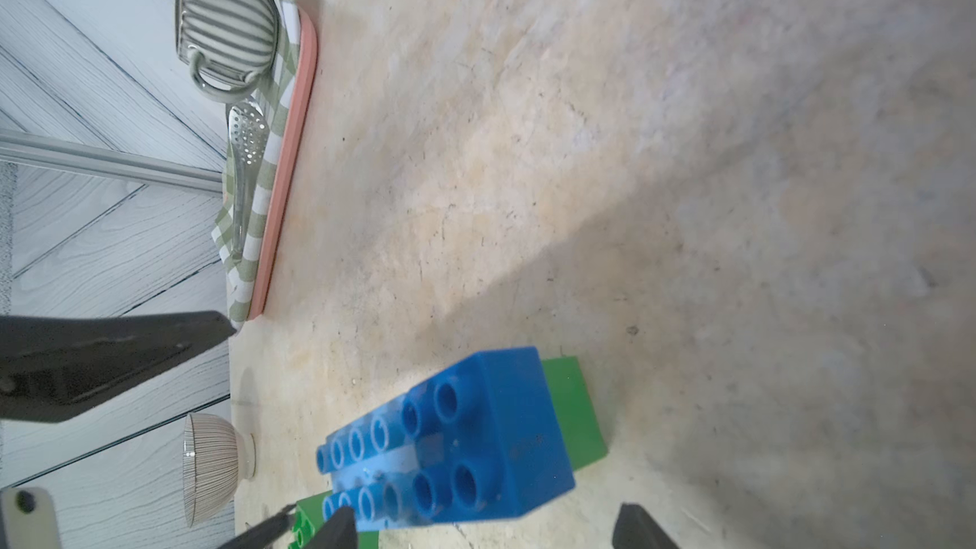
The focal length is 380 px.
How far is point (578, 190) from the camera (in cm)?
13.0
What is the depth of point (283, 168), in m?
0.347
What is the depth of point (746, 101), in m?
0.095
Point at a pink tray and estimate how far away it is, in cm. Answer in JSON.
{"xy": [307, 59], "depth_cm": 30.6}
